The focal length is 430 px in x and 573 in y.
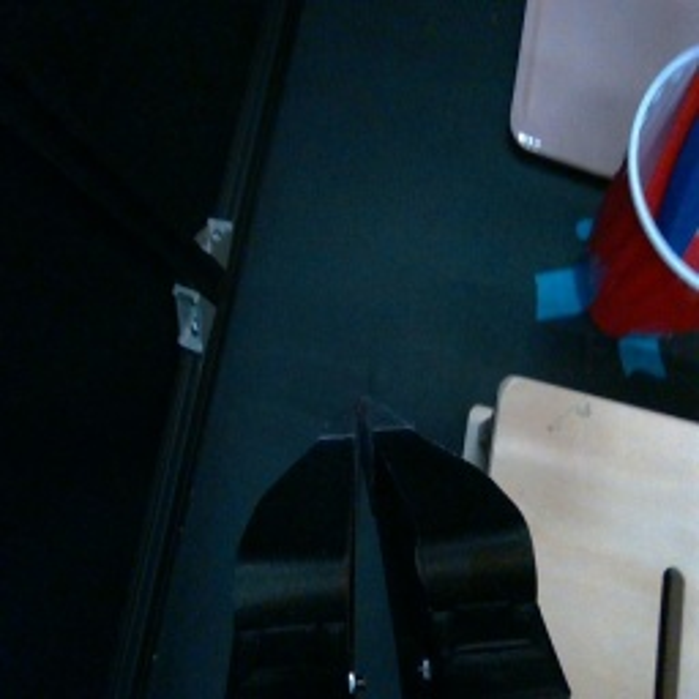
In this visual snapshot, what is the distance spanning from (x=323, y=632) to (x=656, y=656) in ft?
0.535

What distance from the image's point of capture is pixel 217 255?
285 mm

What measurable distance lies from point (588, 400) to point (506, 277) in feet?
0.387

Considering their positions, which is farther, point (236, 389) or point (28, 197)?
point (236, 389)

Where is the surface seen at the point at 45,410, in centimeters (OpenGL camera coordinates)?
(-14.6, -2.2, -20.1)

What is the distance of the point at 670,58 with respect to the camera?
11.32 inches

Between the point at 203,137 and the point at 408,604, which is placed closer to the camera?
the point at 408,604

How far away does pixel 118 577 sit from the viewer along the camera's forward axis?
0.868 ft

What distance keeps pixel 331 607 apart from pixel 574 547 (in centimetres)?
14.0

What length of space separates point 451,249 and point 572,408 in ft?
0.443

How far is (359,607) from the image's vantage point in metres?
0.268

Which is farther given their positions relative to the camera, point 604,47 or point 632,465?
point 604,47

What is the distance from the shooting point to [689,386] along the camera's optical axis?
10.27 inches

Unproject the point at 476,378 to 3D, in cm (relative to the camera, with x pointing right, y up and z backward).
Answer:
(8.3, -1.4, -27.8)

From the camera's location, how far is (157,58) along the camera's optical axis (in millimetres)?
224

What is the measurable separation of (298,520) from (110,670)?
28.5 centimetres

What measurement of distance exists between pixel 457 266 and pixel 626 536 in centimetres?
16.0

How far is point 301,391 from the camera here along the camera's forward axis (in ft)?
0.956

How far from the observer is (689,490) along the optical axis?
0.169m

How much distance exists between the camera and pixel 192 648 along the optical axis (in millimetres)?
280

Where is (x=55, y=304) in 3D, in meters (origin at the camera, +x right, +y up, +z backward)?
(-0.138, 0.016, -0.198)

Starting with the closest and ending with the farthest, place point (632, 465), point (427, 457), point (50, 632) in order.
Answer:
point (427, 457) → point (632, 465) → point (50, 632)

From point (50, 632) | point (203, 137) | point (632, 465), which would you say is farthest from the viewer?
point (203, 137)
